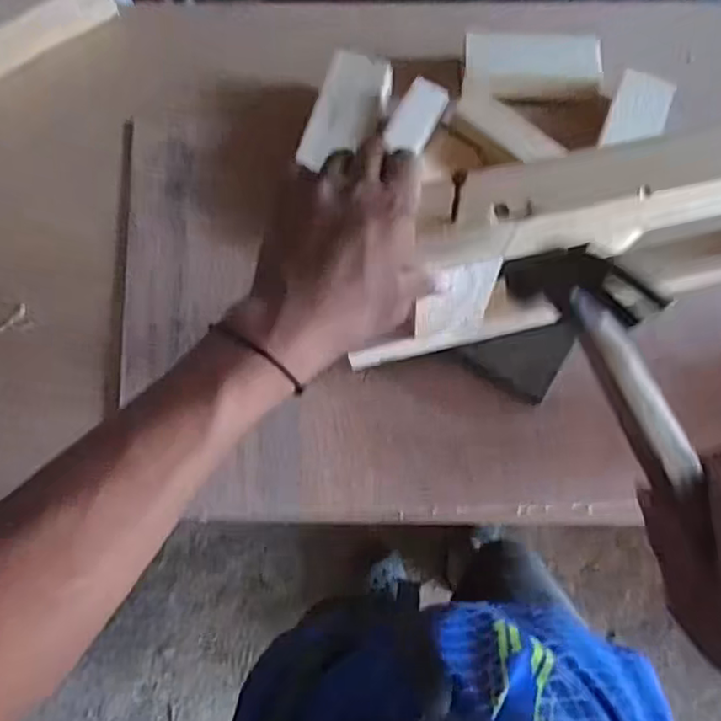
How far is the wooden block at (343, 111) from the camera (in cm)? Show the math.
Opposite edges: (364, 54), (317, 172)
True size ~ 13.4 cm
Apparent size = sqrt((364 - 317)**2 + (172 - 54)**2) = 127 px
Focal length ~ 640 px
Depth = focal length * true size / apparent size = 640 * 13.4 / 127 = 67.5 cm
